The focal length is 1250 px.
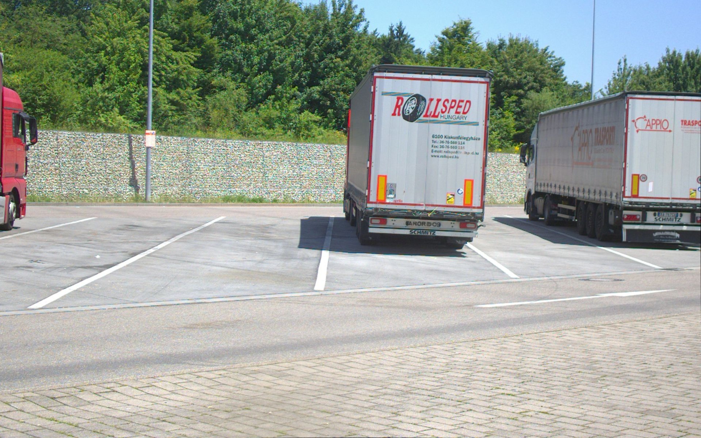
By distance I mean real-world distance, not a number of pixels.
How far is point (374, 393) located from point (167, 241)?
19.6 metres

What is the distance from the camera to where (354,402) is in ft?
26.9

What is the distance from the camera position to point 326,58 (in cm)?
5946

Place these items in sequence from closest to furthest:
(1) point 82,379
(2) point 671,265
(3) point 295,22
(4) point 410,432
(4) point 410,432 < (1) point 82,379 < (2) point 671,265 < (3) point 295,22

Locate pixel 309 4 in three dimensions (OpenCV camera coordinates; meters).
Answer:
(-1.89, -10.24, 61.35)

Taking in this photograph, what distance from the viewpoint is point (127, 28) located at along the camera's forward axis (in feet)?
175

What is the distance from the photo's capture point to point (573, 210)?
4091 centimetres

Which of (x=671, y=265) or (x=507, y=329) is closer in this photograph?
(x=507, y=329)

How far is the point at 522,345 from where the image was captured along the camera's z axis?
1121 cm

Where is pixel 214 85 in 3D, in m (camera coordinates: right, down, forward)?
(-5.91, -5.69, 55.47)

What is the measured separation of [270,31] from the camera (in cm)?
5732

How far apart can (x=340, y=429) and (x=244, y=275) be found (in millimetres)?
13695

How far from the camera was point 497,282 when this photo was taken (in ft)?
70.6

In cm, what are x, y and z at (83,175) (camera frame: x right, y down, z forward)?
(-983, -145, 4646)

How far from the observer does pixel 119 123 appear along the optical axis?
5016 cm

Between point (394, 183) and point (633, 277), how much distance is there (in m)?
5.78

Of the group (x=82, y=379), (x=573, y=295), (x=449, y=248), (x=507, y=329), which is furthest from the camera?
(x=449, y=248)

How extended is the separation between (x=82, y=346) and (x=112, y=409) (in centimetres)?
419

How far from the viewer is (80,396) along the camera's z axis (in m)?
7.95

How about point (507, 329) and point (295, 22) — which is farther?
point (295, 22)

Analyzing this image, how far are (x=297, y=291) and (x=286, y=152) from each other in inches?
1390

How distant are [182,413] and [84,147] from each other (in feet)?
132
